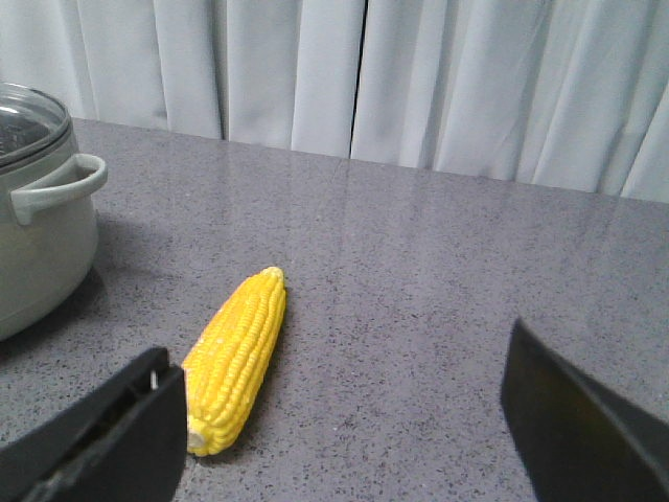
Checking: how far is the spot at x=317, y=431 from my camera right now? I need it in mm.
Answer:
Approx. 336 mm
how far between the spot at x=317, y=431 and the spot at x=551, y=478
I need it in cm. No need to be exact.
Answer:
Approx. 26 cm
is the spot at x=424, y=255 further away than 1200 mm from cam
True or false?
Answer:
False
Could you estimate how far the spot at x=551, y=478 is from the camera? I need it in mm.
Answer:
Approx. 94 mm
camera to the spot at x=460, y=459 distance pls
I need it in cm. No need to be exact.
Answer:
Approx. 33 cm
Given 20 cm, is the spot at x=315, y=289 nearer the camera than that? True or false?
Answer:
False
